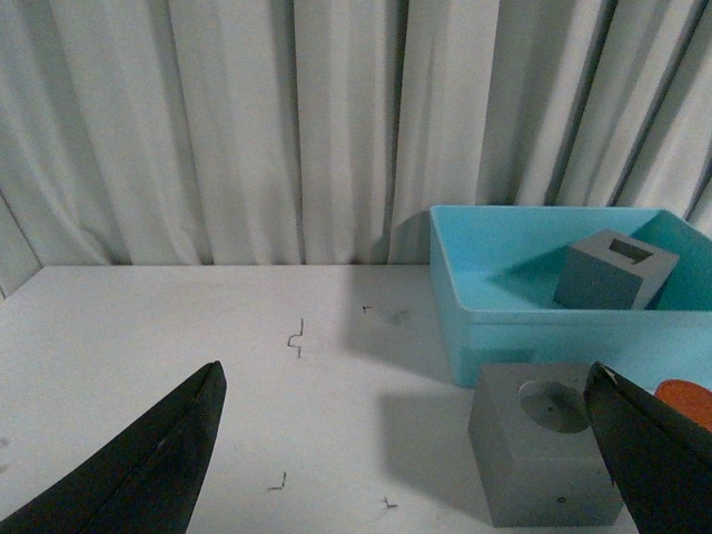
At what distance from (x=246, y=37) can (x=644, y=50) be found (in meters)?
0.44

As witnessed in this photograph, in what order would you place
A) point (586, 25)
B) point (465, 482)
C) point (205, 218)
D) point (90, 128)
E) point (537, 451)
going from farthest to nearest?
point (205, 218) → point (90, 128) → point (586, 25) → point (465, 482) → point (537, 451)

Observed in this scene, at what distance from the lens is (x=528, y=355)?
0.42 meters

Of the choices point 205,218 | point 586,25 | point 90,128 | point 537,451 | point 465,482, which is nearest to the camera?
point 537,451

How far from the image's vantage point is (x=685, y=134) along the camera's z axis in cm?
54.5

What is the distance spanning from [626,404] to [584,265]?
48.5 cm

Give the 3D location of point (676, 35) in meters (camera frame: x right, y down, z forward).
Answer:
(0.352, -0.261, 0.483)

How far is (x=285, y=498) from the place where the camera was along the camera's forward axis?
350mm

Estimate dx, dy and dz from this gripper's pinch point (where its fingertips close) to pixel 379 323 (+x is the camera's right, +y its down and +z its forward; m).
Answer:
(0.020, 0.039, 0.437)

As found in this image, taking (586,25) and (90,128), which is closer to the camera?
(586,25)

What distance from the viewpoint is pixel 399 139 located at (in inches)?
21.27

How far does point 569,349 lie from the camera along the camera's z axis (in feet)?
1.34

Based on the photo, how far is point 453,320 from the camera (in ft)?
1.42

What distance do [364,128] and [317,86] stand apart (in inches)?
2.93

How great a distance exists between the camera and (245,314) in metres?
0.55

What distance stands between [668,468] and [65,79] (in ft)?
2.10

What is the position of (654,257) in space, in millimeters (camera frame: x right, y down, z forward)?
(340, -18, 500)

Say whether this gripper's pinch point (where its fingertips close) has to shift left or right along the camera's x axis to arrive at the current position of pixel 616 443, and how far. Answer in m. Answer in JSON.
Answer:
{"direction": "right", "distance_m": 0.044}

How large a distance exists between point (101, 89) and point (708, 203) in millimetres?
790

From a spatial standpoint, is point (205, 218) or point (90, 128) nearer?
point (90, 128)

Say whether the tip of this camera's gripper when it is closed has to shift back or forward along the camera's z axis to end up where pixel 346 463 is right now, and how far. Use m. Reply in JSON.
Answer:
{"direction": "forward", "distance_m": 0.275}

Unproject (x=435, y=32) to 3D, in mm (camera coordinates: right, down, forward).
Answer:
(84, -254, 466)

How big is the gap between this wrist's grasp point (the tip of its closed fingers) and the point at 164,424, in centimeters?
4.9

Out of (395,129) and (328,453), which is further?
(395,129)

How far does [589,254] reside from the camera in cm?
51.2

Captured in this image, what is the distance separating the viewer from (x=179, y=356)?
49.0 centimetres

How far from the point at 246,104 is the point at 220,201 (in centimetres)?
13.5
